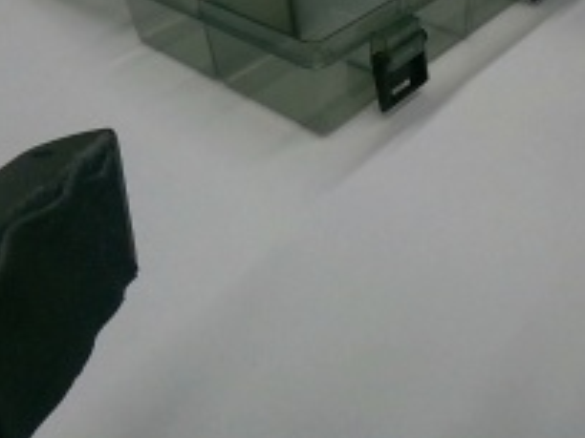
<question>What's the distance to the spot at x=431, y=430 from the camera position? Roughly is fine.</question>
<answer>Roughly 15 cm.</answer>
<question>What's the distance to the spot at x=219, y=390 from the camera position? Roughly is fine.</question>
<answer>Roughly 17 cm.</answer>
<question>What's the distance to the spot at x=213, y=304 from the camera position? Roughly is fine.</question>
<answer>Roughly 19 cm.</answer>
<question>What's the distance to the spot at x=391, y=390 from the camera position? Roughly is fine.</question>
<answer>Roughly 16 cm.</answer>
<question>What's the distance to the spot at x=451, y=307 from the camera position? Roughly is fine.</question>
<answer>Roughly 18 cm.</answer>
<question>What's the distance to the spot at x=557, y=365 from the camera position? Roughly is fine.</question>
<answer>Roughly 16 cm.</answer>
